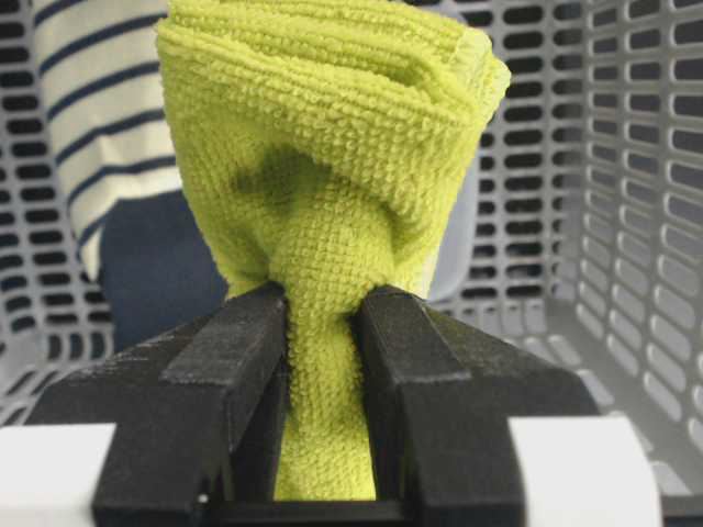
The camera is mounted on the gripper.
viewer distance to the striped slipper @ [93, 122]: 29cm
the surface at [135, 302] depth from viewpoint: 34cm
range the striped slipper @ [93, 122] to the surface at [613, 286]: 28cm
